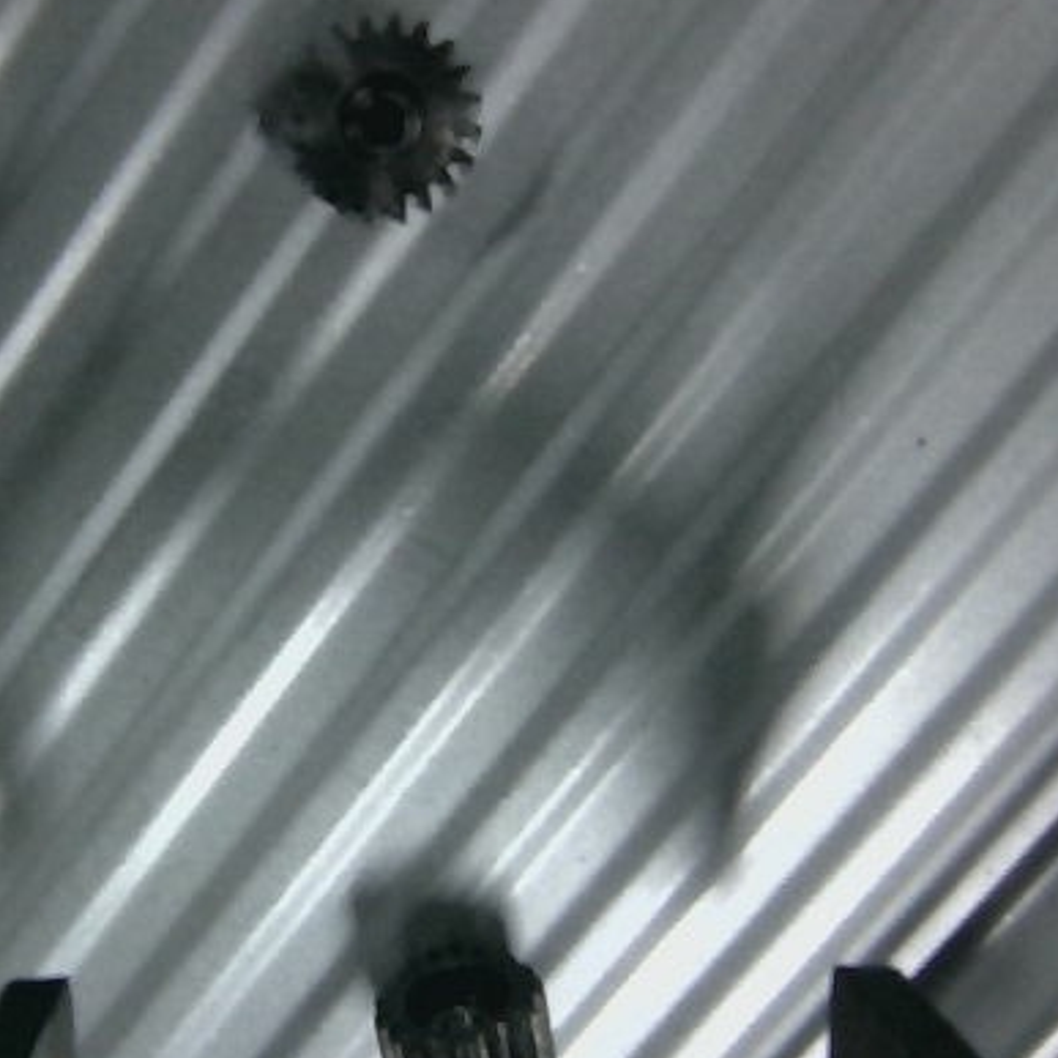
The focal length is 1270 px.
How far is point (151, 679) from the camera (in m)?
0.164
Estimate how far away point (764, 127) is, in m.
0.147
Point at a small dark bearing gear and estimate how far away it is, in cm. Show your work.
Pixel: (378, 116)
Endpoints: (312, 189), (453, 48)
Size in pixels = √((453 − 312)² + (189 − 48)²) = 199 px
Physical size ≈ 2.1 cm
Depth = focal length × physical size ÷ size in pixels = 1270 × 2.1 ÷ 199 = 13.4 cm
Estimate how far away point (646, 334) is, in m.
0.153
